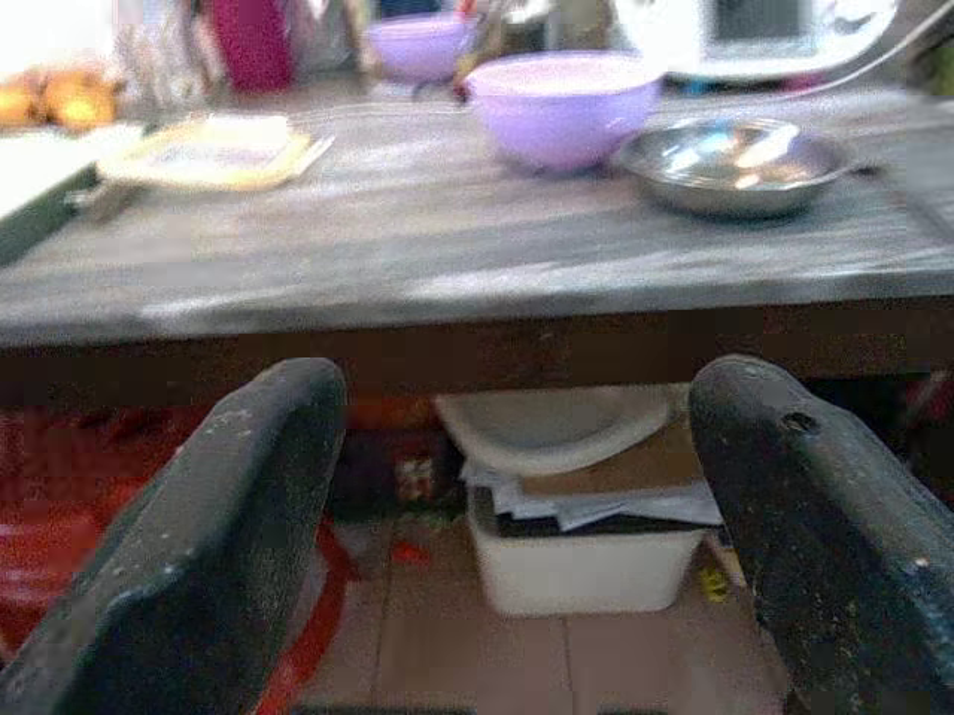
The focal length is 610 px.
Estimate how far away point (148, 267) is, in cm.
35.7
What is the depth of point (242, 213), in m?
0.413
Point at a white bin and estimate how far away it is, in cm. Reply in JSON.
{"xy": [628, 572], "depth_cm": 86.6}
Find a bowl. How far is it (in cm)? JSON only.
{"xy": [558, 110], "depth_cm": 38.7}
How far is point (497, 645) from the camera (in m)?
0.882
